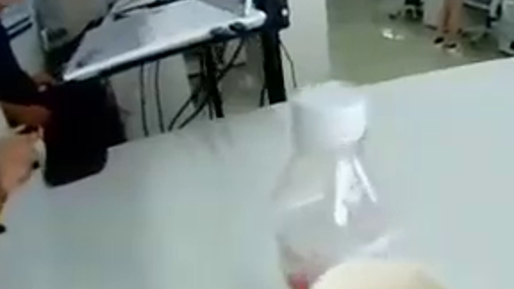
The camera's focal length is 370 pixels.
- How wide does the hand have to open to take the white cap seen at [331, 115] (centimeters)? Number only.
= 3.0
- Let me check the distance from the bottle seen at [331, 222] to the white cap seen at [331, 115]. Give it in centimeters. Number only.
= 4.9
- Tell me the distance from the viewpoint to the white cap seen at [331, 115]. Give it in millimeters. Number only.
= 148
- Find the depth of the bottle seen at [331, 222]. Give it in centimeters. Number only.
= 16.5
